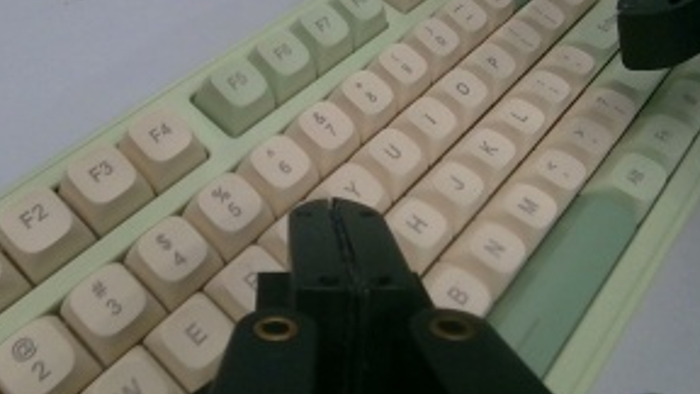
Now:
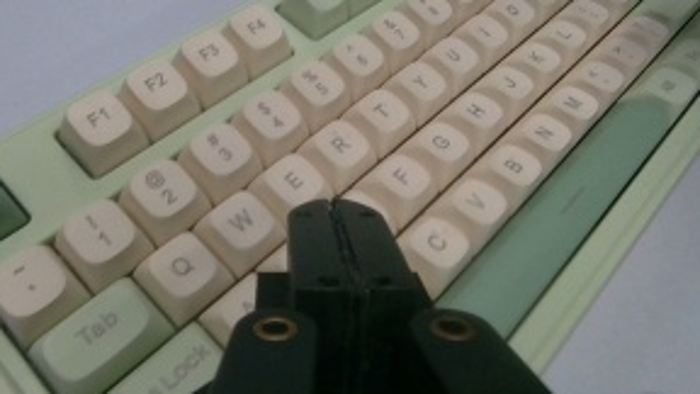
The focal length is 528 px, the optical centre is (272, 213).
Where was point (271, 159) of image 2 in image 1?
[172, 302]
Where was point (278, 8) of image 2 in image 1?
[193, 99]
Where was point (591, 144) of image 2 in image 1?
[548, 258]
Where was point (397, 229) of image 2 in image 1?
hidden
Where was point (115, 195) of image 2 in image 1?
out of view
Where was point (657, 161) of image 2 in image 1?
[623, 271]
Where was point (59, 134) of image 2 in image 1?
out of view
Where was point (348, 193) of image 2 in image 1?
hidden
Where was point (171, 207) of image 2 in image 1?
[41, 386]
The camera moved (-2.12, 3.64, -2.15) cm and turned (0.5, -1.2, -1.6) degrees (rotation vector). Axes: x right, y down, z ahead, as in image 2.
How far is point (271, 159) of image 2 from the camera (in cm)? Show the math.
Same point in image 1: (172, 302)
Lens distortion: small
Corrected for the turn = (172, 302) rotated by (-0.5, 1.2, 1.6) degrees = (181, 304)
Disparity in y = 304 − 159 = 145 px
Pixels from centre = 304 − 213 = 91 px
Depth = (focal length × move down − pixels from centre × move ahead) ÷ disparity = (528 × 3.64 − 91 × (-2.15)) ÷ 145 = (1921.92 − (-195.65)) ÷ 145 = 2117.57 ÷ 145 = 14.6 cm
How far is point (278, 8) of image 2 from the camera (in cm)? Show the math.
Same point in image 1: (193, 99)
Lens distortion: small
Corrected for the turn = (193, 99) rotated by (-0.5, 1.2, 1.6) degrees = (208, 102)
Disparity in y = 102 − 8 = 94 px
Pixels from centre = 102 − 213 = -111 px
Depth = (focal length × move down − pixels from centre × move ahead) ÷ disparity = (528 × 3.64 − (-111) × (-2.15)) ÷ 94 = (1921.92 − 238.65) ÷ 94 = 1683.27 ÷ 94 = 17.9 cm
